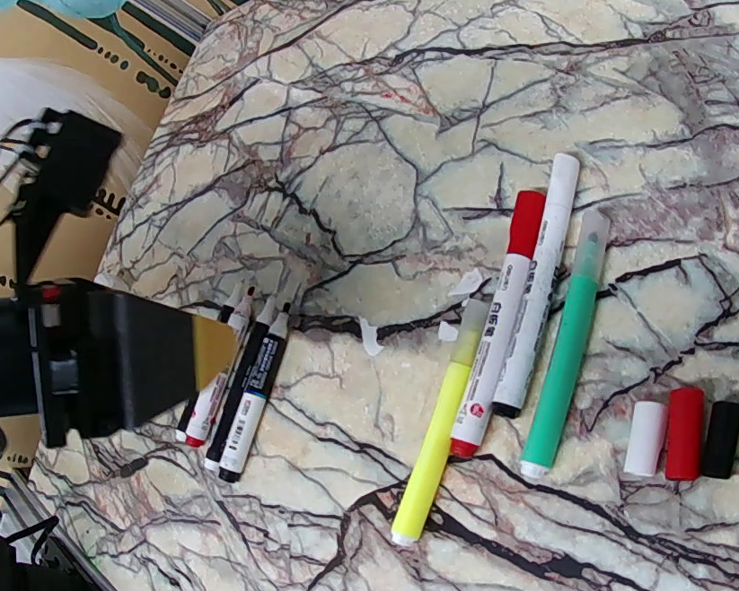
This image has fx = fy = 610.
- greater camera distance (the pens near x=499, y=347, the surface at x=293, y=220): surface at x=293, y=220
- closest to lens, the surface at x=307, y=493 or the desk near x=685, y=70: desk near x=685, y=70
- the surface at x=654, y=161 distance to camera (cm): 28.8
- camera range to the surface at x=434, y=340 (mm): 343
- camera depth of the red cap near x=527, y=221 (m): 0.312
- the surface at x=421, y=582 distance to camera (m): 0.285
